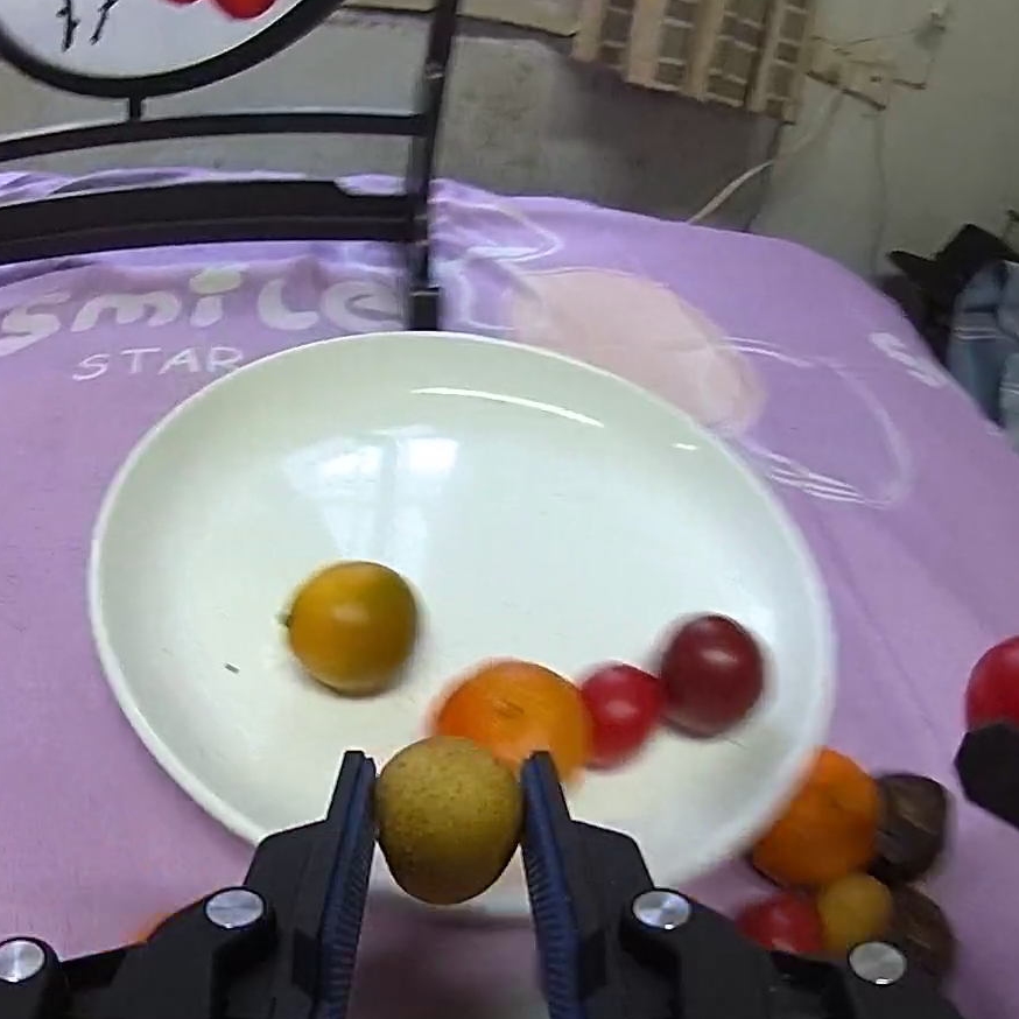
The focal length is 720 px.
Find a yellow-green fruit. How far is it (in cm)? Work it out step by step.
Position in the image: (353, 627)
Endpoints: (320, 685), (385, 565)
Apparent size = √((385 - 320)² + (685 - 565)²) = 136 px
Physical size ≈ 4.0 cm
Depth = focal length × physical size / apparent size = 720 × 4.0 / 136 = 21.2 cm
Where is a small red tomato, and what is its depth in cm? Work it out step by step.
Position in the image: (622, 710)
Endpoints: (617, 664), (628, 760)
Apparent size = √((628 - 617)² + (760 - 664)²) = 97 px
Physical size ≈ 2.9 cm
Depth = focal length × physical size / apparent size = 720 × 2.9 / 97 = 21.5 cm
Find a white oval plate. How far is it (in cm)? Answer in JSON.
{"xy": [455, 461], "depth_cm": 29.8}
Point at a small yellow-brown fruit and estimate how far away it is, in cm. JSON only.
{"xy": [448, 821], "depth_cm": 10.9}
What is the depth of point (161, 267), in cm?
38.8
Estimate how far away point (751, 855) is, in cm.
20.0
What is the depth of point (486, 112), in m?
0.864
